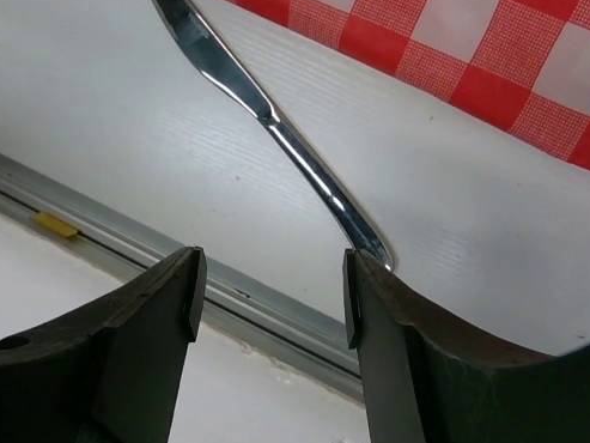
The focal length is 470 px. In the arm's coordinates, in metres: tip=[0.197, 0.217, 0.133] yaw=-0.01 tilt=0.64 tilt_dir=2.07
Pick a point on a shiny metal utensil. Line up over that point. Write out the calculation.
Shiny metal utensil: pixel (210, 55)
Where the gripper would land: (355, 168)
Error right in the picture ≈ -0.083 m
Error up in the picture ≈ 0.057 m
Picture right, in the arm's axes = (cos(yaw), sin(yaw)) = (cos(-0.01), sin(-0.01)) = (1.000, -0.010)
Picture up, in the arm's axes = (-sin(yaw), cos(yaw)) = (0.010, 1.000)
Move = error right · picture right + error up · picture up = -0.083 · (1.000, -0.010) + 0.057 · (0.010, 1.000) = (-0.082, 0.058) m
Goal = tip + move = (0.197, 0.217) + (-0.082, 0.058) = (0.115, 0.275) m
Length of the move = √((-0.082)² + 0.058²) = 0.100 m
Lined up before the move (within 0.02 m)? 0.100 ≥ 0.02, so no
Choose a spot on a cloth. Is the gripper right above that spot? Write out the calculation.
Cloth: pixel (521, 17)
Where the gripper would land: (355, 168)
Error right in the picture ≈ 0.070 m
Error up in the picture ≈ 0.076 m
Picture right, in the arm's axes = (cos(yaw), sin(yaw)) = (cos(-0.01), sin(-0.01)) = (1.000, -0.010)
Picture up, in the arm's axes = (-sin(yaw), cos(yaw)) = (0.010, 1.000)
Move = error right · picture right + error up · picture up = 0.070 · (1.000, -0.010) + 0.076 · (0.010, 1.000) = (0.071, 0.075) m
Goal = tip + move = (0.197, 0.217) + (0.071, 0.075) = (0.268, 0.292) m
Length of the move = √(0.071² + 0.075²) = 0.103 m
Lined up (within 0.02 m)? 0.103 ≥ 0.02, so no
